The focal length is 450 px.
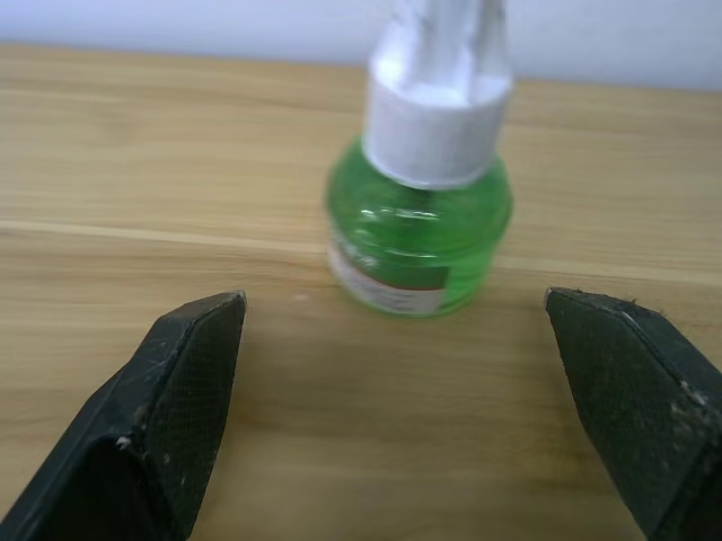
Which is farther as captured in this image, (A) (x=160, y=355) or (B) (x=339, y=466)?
(B) (x=339, y=466)

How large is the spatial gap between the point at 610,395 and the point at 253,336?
8.0cm

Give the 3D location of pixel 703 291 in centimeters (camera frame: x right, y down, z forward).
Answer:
(9.6, 0.6, 12.4)

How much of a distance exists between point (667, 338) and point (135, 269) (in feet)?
0.426

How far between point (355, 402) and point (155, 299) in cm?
6.3

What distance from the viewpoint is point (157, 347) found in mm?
68

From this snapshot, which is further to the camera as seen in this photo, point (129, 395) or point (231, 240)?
point (231, 240)

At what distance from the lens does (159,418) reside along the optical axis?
0.197 feet

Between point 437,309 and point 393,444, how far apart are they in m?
0.035

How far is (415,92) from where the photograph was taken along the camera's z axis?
7.0cm

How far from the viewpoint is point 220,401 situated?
3.19 inches

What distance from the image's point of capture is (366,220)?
10.0 cm

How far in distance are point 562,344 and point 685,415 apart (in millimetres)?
33

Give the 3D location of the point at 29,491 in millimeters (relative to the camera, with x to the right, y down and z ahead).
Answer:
(-40, 27, 53)

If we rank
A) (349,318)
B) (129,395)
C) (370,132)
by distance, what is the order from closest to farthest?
(129,395) → (370,132) → (349,318)

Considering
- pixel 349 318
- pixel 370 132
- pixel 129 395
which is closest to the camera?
pixel 129 395

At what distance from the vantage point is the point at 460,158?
8.1 cm

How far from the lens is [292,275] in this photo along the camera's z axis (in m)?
0.127

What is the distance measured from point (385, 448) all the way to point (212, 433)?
0.127 feet

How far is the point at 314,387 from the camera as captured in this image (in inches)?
4.15

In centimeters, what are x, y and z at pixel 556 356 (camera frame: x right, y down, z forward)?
(4.7, 2.1, 10.7)

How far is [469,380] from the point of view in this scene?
0.106m

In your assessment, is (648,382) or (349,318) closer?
(648,382)
